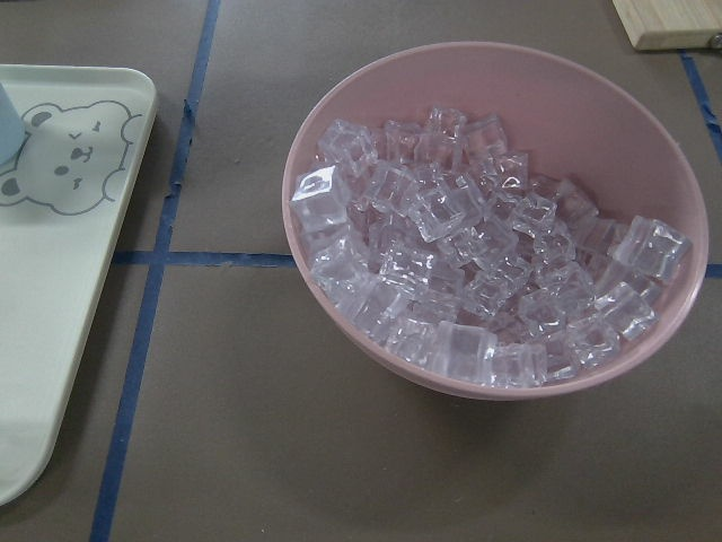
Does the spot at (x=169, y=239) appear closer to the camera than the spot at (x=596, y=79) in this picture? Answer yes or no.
No
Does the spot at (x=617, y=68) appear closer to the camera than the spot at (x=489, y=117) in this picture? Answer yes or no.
No
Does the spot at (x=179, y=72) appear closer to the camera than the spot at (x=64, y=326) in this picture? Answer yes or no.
No
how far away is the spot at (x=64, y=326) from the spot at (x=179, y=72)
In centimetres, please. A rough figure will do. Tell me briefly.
Around 22 centimeters, point to point.
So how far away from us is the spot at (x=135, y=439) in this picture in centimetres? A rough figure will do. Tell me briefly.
Somewhere near 29 centimeters.
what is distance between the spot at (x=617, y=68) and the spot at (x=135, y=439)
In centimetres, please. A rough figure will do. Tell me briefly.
Roughly 45 centimeters in a straight line.
